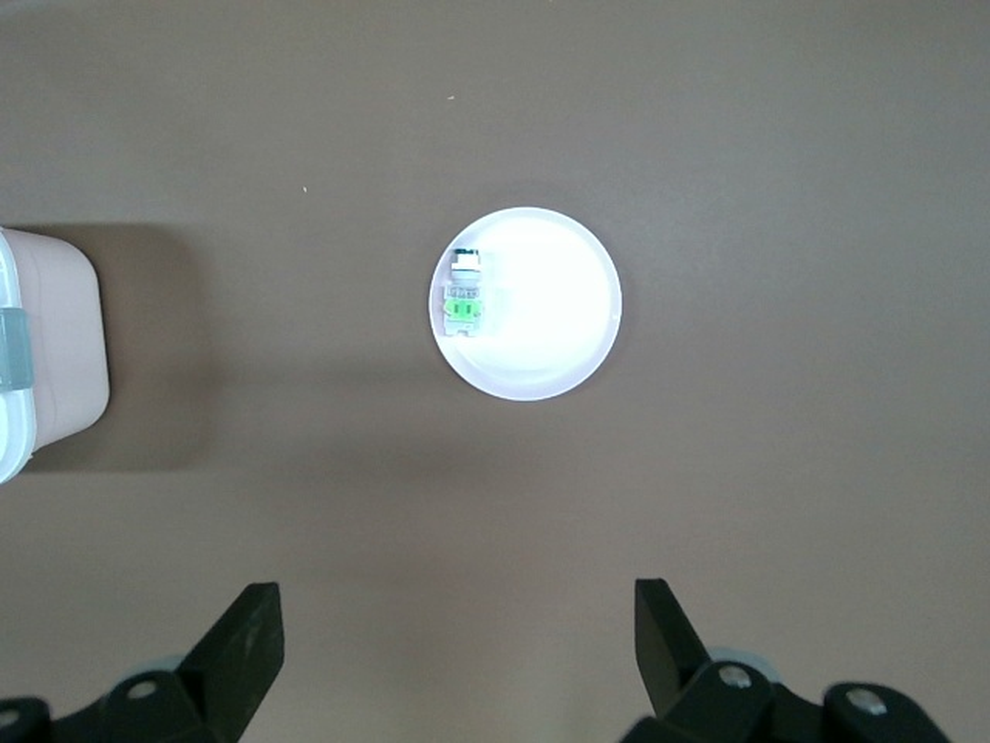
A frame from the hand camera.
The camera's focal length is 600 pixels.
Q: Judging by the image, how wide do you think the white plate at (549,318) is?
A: around 0.186 m
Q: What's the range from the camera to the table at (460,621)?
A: around 0.640 m
